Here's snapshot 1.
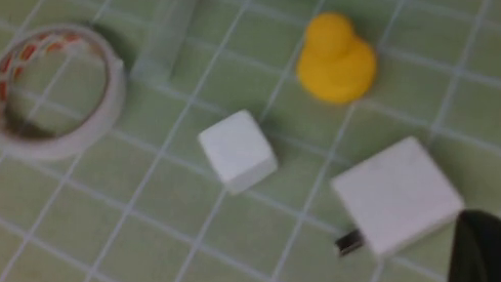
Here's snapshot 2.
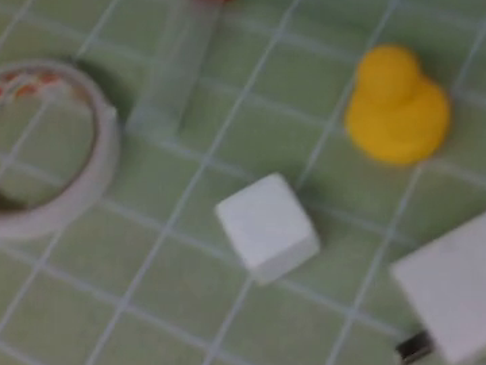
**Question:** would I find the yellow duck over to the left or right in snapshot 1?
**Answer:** Right.

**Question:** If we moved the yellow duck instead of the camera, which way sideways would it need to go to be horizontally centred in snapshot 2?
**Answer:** Left.

